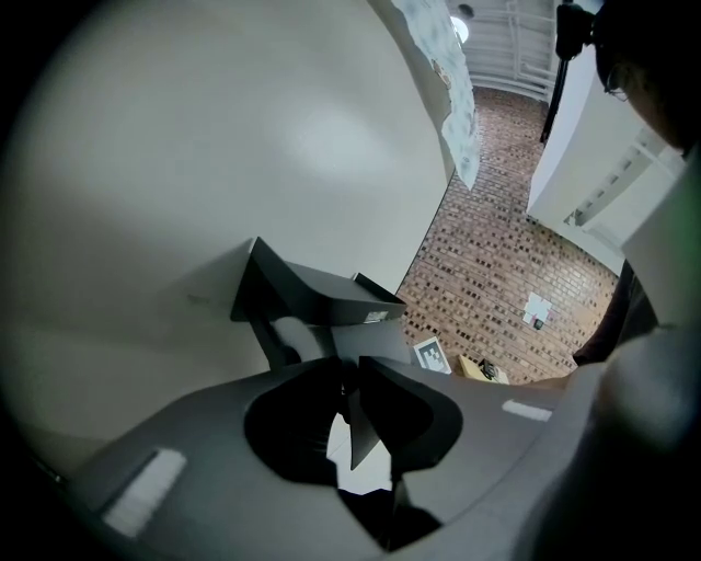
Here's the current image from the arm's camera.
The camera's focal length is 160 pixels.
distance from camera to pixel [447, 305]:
60.9 inches
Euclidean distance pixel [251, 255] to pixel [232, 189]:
2.4 inches
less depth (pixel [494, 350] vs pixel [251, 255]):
pixel [251, 255]
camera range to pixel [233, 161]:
3.8 inches
